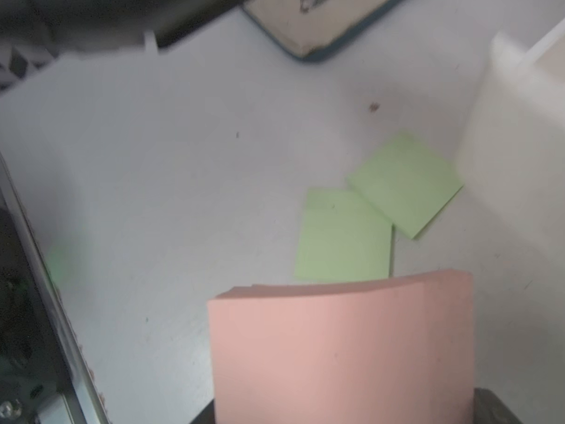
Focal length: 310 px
How far away from the viewer does the point at <429, 34> sit (cm)? Reply in plain English.
Along the camera's viewing axis, the point at <429, 34> is 31.2 centimeters out.
How far away from the viewer does the point at <192, 175> sit (cm)? Reply in plain English.
Along the camera's viewing axis, the point at <192, 175> is 31.3 centimeters out.
How far away from the viewer does the point at <326, 24> sit (cm)? Reply in plain English.
Along the camera's viewing axis, the point at <326, 24> is 34.1 centimeters out.
